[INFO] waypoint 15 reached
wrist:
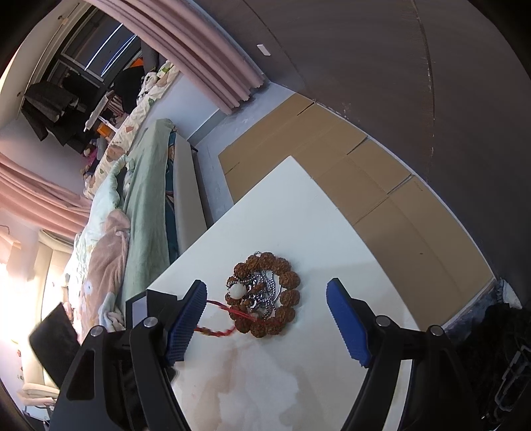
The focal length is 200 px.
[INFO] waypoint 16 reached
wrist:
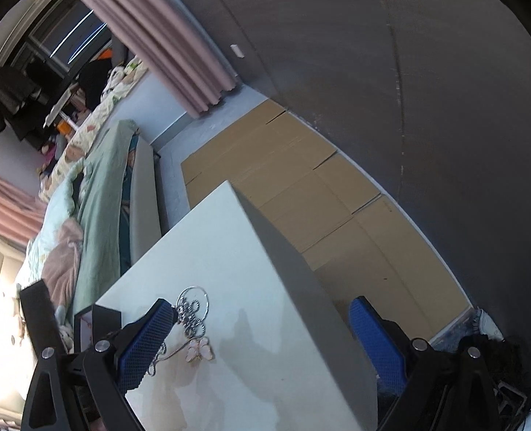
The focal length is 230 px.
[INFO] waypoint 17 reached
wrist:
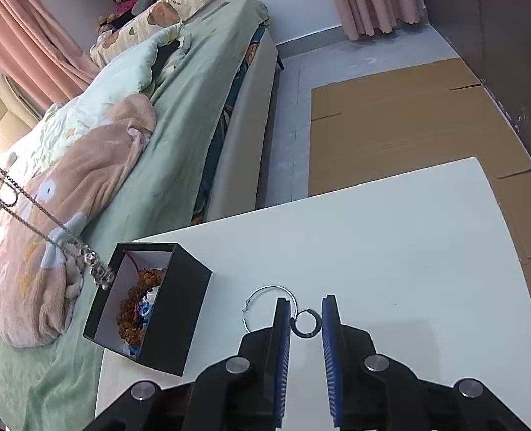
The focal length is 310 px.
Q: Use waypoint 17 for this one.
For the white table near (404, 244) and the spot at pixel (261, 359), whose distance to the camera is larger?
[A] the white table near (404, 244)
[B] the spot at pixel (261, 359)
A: [A]
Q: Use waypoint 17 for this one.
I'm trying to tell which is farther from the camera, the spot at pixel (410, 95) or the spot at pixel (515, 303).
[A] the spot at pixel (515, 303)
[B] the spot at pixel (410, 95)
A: [B]
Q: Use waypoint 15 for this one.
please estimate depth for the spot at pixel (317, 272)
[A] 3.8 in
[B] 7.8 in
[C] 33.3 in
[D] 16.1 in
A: [B]
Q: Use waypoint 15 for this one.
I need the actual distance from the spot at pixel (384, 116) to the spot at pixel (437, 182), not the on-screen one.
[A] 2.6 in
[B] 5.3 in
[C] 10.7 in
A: [C]
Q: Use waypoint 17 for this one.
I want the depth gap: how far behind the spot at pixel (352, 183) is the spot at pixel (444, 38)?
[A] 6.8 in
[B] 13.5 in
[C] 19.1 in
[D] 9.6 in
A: [D]
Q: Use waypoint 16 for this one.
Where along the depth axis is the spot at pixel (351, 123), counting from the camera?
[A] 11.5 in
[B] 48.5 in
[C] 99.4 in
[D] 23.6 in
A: [D]
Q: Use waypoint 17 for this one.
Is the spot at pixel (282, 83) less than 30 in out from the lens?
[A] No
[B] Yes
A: [A]
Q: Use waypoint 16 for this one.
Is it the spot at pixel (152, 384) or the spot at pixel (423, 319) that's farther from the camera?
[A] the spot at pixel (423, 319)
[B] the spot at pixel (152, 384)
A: [A]
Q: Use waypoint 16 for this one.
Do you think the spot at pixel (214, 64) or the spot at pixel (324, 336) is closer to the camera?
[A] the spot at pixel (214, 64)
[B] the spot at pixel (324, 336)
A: [B]
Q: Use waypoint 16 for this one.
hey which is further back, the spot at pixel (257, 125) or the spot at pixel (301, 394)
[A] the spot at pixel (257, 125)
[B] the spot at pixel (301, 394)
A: [A]
